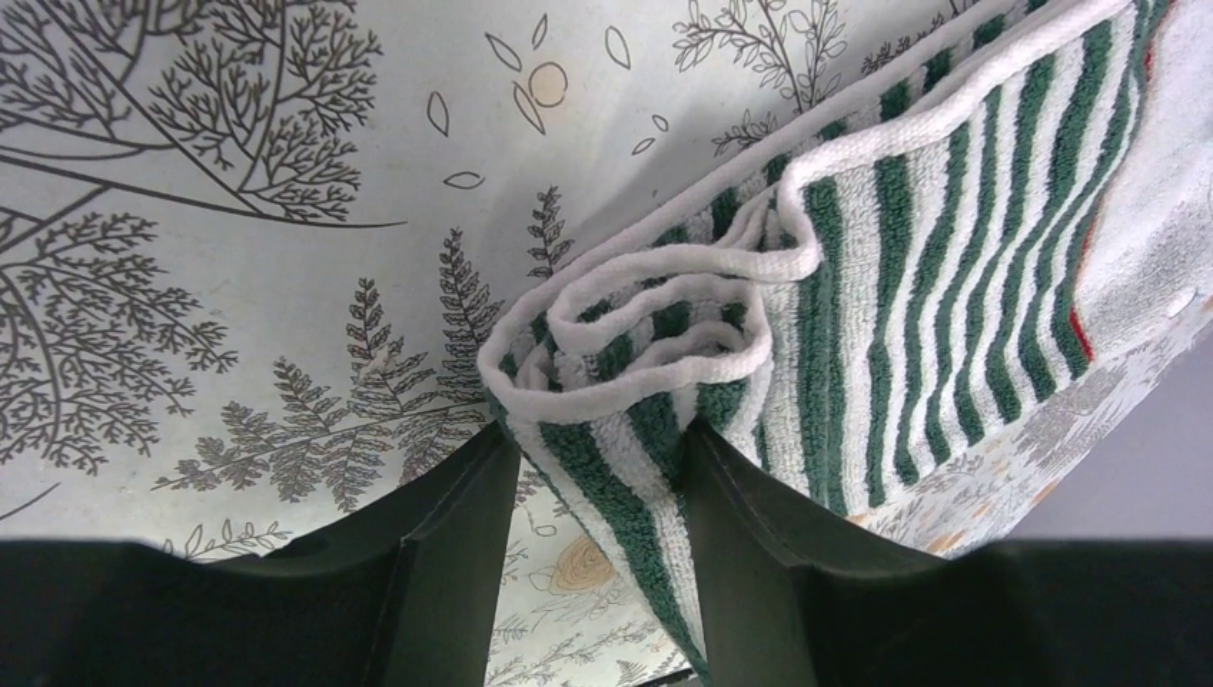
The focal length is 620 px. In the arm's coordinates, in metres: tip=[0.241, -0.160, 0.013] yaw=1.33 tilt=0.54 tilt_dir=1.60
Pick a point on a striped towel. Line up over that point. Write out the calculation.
Striped towel: at (831, 307)
Where the gripper would land: (598, 430)
Error right in the image ≈ 0.061 m
Error up in the image ≈ 0.021 m
Image right, in the arm's axes = (cos(yaw), sin(yaw)) = (cos(1.33), sin(1.33)) = (0.238, 0.971)
Image up, in the arm's axes = (-sin(yaw), cos(yaw)) = (-0.971, 0.238)
Move = error right × image right + error up × image up = 0.061 × (0.238, 0.971) + 0.021 × (-0.971, 0.238) = (-0.006, 0.064) m
Target = tip + move = (0.241, -0.160) + (-0.006, 0.064) = (0.235, -0.096) m
Length of the move = √((-0.006)² + 0.064²) = 0.064 m
Already lined up (within 0.02 m)? 0.064 ≥ 0.02, so no
